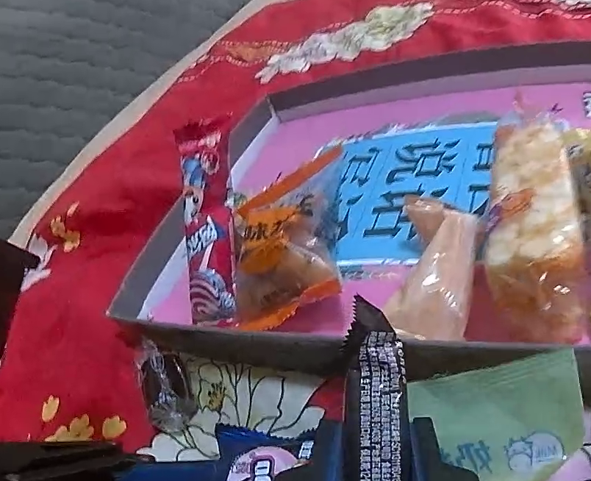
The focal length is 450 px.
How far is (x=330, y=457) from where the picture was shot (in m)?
0.095

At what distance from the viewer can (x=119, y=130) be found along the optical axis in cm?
64.7

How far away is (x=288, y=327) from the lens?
202 millimetres

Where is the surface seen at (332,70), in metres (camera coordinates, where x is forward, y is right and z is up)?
(0.423, 0.031, 0.168)

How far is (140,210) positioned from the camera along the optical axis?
0.379 m

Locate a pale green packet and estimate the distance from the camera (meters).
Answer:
(501, 419), 0.113 meters

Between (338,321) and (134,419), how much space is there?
12.5 cm

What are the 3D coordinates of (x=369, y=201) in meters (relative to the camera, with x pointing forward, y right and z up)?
(0.249, 0.040, 0.022)

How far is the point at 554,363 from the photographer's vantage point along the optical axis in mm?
107

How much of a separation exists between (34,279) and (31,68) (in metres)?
0.448

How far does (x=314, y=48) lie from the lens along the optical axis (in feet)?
1.572

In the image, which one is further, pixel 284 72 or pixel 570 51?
pixel 284 72

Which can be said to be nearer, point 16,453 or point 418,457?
point 418,457

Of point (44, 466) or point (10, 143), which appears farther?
point (10, 143)

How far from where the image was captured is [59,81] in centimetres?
68.4

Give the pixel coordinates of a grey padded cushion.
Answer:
[16, 59]

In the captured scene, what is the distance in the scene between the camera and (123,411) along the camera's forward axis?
228mm

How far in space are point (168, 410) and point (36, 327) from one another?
21.2 cm

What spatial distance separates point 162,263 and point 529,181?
0.221 m
